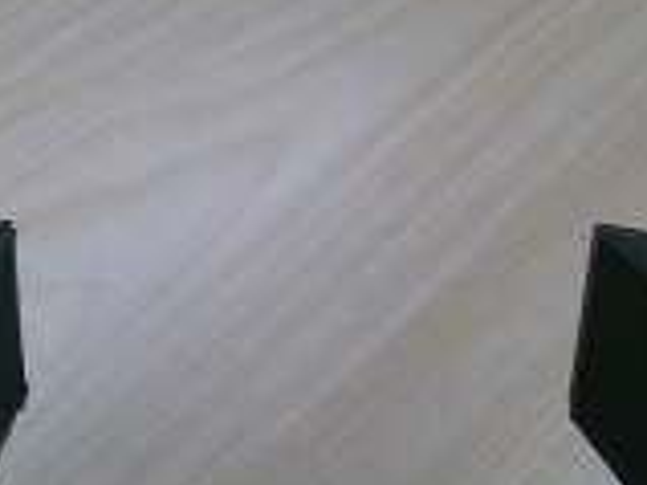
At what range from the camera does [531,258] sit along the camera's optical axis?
194mm

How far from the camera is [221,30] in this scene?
0.719 feet

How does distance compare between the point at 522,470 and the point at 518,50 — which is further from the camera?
the point at 518,50

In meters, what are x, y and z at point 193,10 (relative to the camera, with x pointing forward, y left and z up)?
(0.222, 0.034, 0.059)

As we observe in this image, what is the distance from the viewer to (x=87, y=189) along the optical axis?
189mm

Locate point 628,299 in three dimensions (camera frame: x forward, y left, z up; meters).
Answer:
(0.094, -0.031, -0.006)

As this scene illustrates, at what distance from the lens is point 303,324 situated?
17.9cm

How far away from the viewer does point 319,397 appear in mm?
171

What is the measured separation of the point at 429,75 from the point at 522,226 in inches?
1.82

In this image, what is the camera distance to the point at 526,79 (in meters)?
0.223

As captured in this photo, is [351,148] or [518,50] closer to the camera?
[351,148]

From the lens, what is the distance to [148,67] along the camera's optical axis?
8.25 inches

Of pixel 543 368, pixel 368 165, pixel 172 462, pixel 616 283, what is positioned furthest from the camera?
pixel 368 165

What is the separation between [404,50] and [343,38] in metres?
0.015

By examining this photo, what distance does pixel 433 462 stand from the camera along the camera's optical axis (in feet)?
0.549

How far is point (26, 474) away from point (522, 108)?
140mm

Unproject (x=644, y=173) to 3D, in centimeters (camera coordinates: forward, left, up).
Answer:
(21.1, -7.3, 1.6)

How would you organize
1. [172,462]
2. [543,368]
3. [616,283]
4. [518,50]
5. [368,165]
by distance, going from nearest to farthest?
[616,283]
[172,462]
[543,368]
[368,165]
[518,50]

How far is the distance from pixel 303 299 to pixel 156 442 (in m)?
0.042

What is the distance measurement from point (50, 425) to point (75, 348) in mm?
16

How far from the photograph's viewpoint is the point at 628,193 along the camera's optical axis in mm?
207

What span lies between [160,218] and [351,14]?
0.079 meters

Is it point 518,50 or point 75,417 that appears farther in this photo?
point 518,50
